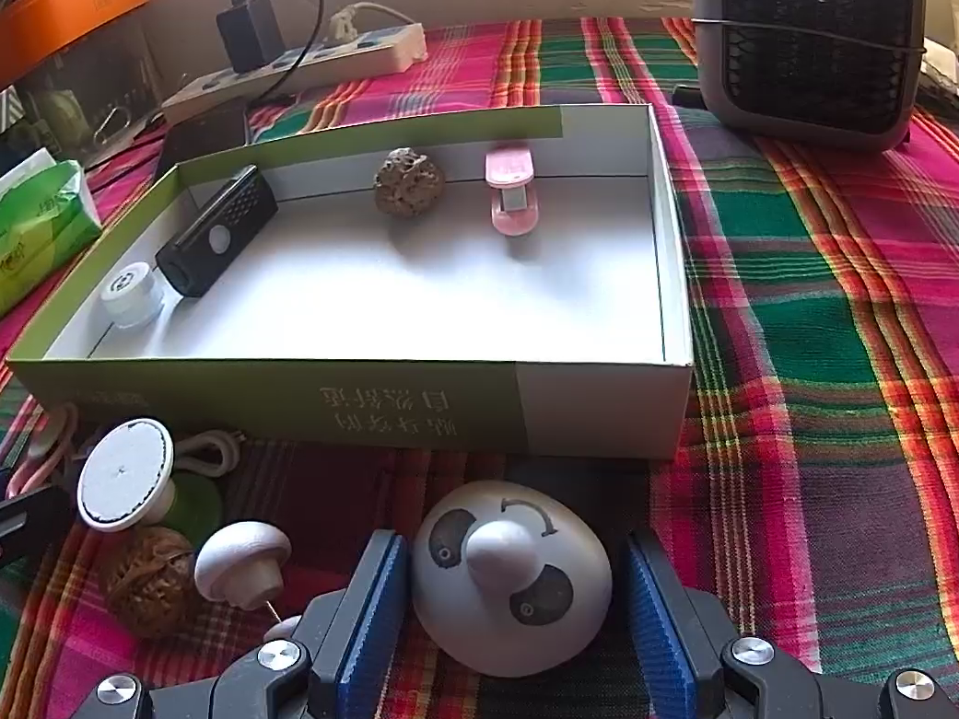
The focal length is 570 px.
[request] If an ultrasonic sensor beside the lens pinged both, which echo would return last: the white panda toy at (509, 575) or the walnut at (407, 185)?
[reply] the walnut
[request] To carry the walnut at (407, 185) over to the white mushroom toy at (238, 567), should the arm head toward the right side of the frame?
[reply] no
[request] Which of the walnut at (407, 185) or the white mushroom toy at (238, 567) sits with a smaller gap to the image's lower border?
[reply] the white mushroom toy
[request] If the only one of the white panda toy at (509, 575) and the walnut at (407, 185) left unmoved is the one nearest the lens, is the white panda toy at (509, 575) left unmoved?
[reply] yes
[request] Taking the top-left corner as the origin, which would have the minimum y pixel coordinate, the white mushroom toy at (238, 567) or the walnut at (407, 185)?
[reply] the walnut
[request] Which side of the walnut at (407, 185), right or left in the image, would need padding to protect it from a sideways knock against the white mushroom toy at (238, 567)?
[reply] left
